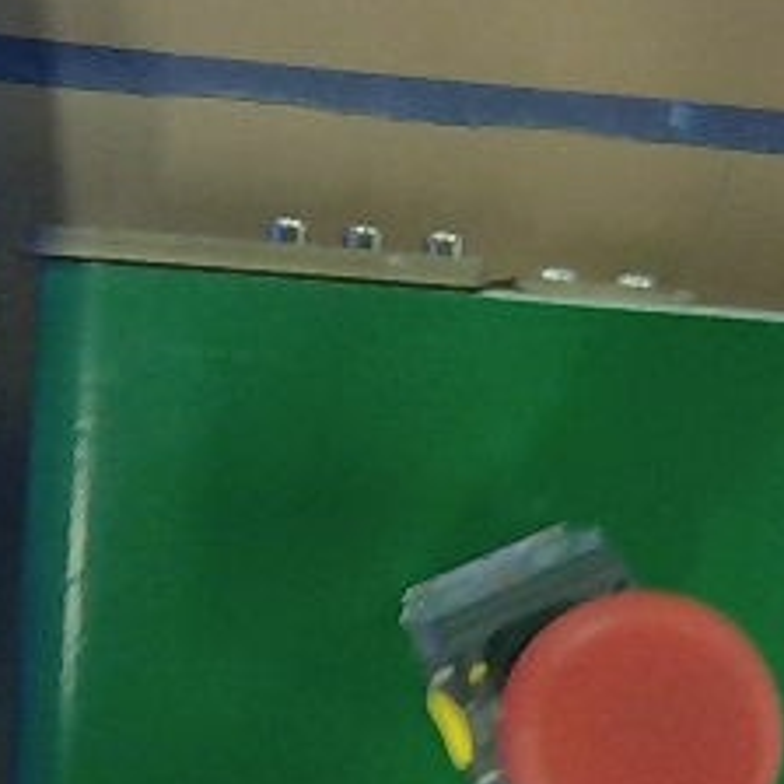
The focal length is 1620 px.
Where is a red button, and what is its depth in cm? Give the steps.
Pixel: (638, 736)
Edge pixels: (502, 733), (782, 733)
Span in pixels = 782 − 502 = 280 px
Real span ≈ 4.2 cm
Depth = focal length × real span ÷ span in pixels = 1620 × 4.2 ÷ 280 = 24.3 cm
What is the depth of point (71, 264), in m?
0.286
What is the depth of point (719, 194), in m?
0.362
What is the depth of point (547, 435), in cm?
28.9
